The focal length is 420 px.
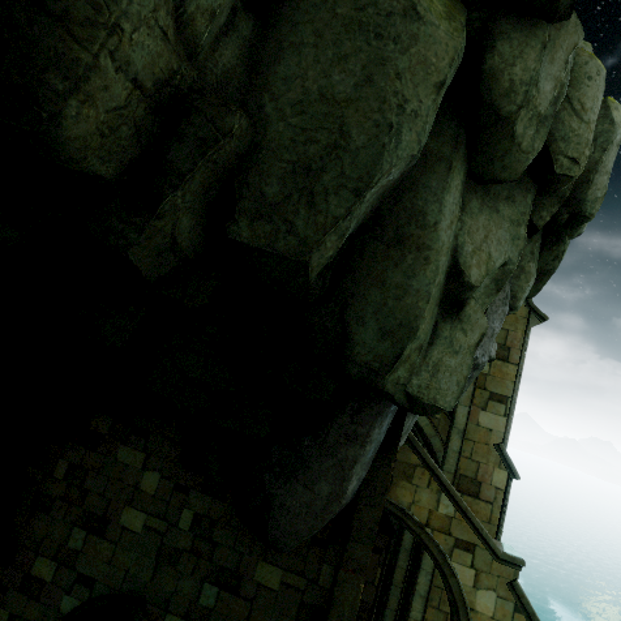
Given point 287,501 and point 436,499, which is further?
point 436,499

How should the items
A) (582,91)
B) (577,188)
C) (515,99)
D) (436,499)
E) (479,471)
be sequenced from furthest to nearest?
(479,471), (436,499), (577,188), (582,91), (515,99)

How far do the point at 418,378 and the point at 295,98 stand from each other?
5.36 meters

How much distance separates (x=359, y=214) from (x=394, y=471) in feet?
30.7

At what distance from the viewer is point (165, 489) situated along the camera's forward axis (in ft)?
31.9

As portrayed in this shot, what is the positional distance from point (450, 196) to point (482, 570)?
428 inches

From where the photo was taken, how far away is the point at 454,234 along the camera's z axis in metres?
7.74

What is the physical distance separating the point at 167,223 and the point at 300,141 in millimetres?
2360

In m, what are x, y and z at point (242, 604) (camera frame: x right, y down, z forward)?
(-1.43, 6.11, 9.23)

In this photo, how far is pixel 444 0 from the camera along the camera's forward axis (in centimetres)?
650

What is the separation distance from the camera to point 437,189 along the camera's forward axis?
733 centimetres

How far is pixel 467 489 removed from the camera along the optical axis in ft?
54.9

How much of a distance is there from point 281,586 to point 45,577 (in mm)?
5290

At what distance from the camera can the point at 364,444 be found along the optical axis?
8.51 m

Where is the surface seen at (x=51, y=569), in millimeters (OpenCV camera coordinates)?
(-5755, 5714, 9676)

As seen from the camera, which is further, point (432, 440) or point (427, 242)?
point (432, 440)

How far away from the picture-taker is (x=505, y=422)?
16946 millimetres

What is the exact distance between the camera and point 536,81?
698 cm

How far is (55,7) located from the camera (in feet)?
11.9

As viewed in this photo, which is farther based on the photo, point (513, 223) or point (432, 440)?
point (432, 440)

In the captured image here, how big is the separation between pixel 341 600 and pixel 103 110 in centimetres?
967

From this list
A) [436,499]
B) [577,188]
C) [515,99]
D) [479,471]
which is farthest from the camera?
[479,471]

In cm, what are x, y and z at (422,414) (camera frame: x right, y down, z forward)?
(229, 210, 880)
